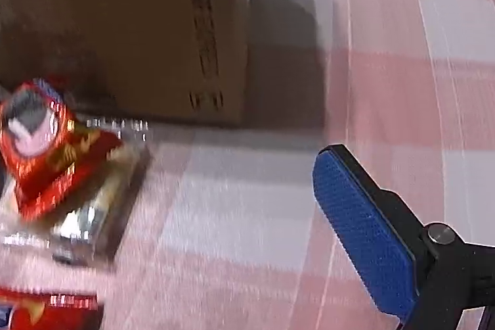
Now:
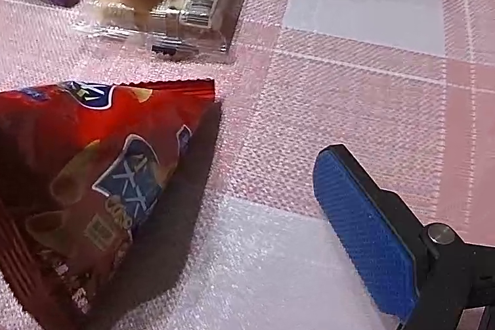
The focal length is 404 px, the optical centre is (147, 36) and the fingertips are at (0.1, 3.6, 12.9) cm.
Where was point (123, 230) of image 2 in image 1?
out of view
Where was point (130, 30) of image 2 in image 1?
[35, 239]
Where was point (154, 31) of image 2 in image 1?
[53, 243]
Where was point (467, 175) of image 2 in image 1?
out of view
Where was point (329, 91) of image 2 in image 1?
[189, 302]
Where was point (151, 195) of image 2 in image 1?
out of view
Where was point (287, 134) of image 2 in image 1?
out of view
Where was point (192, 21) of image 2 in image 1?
[80, 244]
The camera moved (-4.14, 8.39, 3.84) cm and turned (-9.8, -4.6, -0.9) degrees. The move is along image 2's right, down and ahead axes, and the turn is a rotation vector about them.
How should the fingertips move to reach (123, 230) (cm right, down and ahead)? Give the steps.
In image 1: out of view, so can't triangulate
Estimated depth ≈ 11.3 cm
Right of the camera ≈ -0.7 cm
Down from the camera ≈ 5.9 cm
From the fingertips = (right, down, depth) − fingertips = (-0.7, 5.9, 11.3) − (0.1, 3.6, 12.9) = (-0.8, 2.3, -1.6) cm
Would the fingertips close on that exact spot? maybe
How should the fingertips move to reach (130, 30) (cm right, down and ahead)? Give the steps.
In image 1: (35, 239)
Lens distortion: too large to triangulate
Estimated depth ≈ 19.8 cm
Right of the camera = (x − centre x) × depth ÷ focal length = (130 − 147) × 19.8 ÷ 404 = -0.8 cm
Down from the camera = (y − centre y) × depth ÷ focal length = (30 − 36) × 19.8 ÷ 404 = -0.3 cm
From the fingertips = (right, down, depth) − fingertips = (-0.8, -0.3, 19.8) − (0.1, 3.6, 12.9) = (-0.9, -3.9, 6.9) cm
Would the fingertips close on that exact spot? no
